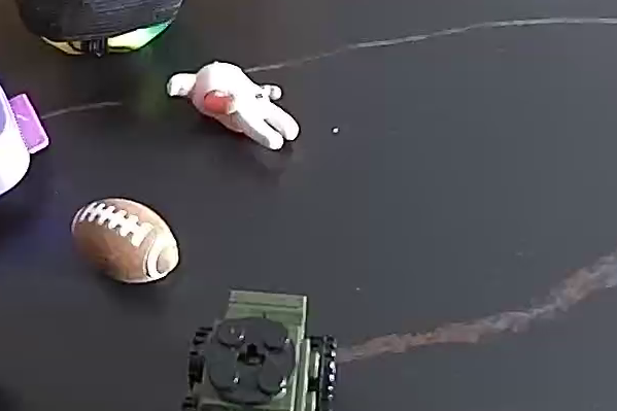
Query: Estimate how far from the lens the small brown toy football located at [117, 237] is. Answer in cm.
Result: 15.3
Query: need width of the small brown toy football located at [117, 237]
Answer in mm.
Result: 27
